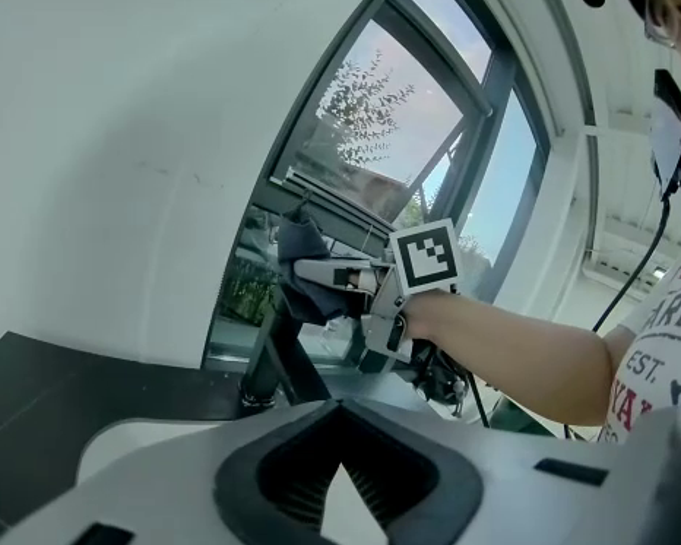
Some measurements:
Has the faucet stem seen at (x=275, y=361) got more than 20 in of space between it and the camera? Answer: no
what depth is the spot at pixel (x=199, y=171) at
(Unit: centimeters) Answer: approximately 24.7 cm
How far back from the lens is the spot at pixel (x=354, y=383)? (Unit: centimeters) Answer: approximately 46.4 cm
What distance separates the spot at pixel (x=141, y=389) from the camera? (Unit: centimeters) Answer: approximately 20.7 cm
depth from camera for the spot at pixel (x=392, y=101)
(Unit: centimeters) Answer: approximately 67.3 cm
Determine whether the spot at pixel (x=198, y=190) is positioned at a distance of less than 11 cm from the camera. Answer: no
